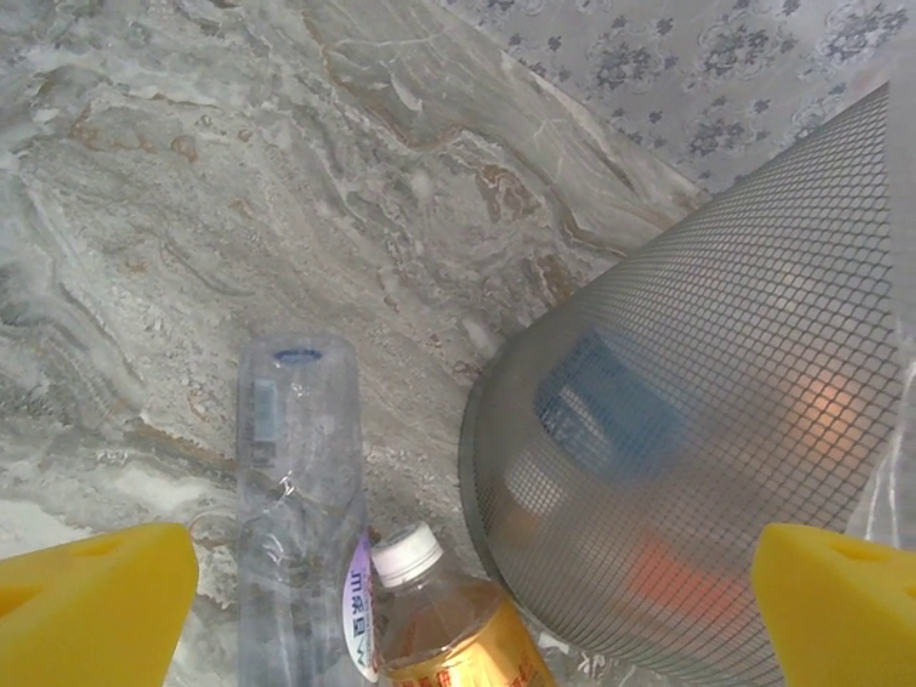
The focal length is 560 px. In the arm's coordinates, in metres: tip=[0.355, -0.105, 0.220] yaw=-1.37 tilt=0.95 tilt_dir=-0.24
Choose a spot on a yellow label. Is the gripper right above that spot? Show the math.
Yellow label: pixel (490, 657)
Going straight down, the gripper lands at: (248, 565)
Gap right in the picture ~ 0.091 m
Gap up in the picture ~ -0.036 m
Picture right, in the arm's axes = (cos(yaw), sin(yaw)) = (cos(-1.37), sin(-1.37)) = (0.199, -0.980)
Picture up, in the arm's axes = (-sin(yaw), cos(yaw)) = (0.980, 0.199)
Move = gap right * picture right + gap up * picture up = 0.091 * (0.199, -0.980) + (-0.036) * (0.980, 0.199) = (-0.017, -0.096) m
New position = tip + move = (0.355, -0.105) + (-0.017, -0.096) = (0.338, -0.201) m
Distance to move = sqrt((-0.017)**2 + (-0.096)**2) = 0.097 m
Lined up (within 0.02 m)? 0.097 >= 0.02, so no
